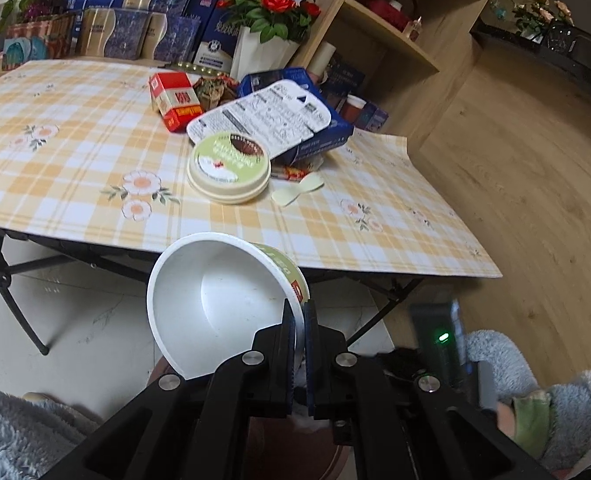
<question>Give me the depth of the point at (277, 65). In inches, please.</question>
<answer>24.7 in</answer>
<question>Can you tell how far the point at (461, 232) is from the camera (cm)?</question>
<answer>56.5 cm</answer>
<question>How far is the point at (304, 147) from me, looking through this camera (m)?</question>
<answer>0.329 m</answer>
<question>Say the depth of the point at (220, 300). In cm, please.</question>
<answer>15.1 cm</answer>
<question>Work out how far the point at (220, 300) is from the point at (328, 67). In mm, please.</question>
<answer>934 mm</answer>
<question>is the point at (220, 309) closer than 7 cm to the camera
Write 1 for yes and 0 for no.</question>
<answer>0</answer>
